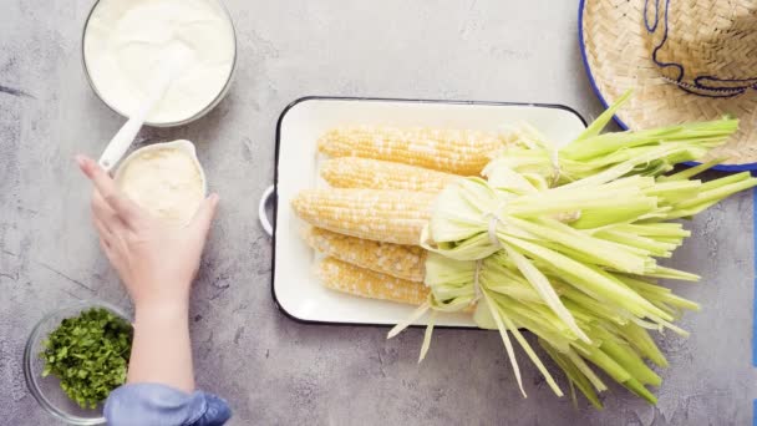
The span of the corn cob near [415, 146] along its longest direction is 18.4 cm.
